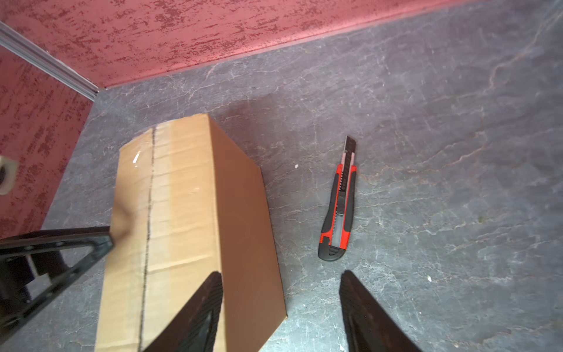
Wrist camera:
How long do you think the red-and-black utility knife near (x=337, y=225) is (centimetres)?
Maybe 18.3 cm.
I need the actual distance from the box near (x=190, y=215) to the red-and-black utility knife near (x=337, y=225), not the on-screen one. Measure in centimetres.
20.0 cm or so.
